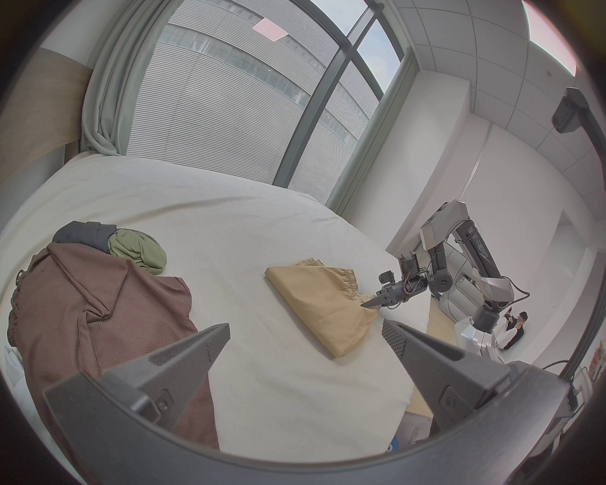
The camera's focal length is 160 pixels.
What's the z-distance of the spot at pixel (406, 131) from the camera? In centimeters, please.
Approx. 163.8 cm.
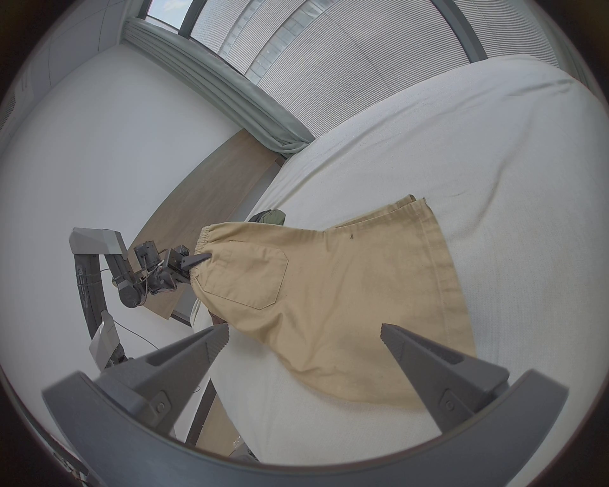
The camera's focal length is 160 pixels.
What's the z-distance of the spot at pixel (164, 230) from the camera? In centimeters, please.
Approx. 76.6 cm.
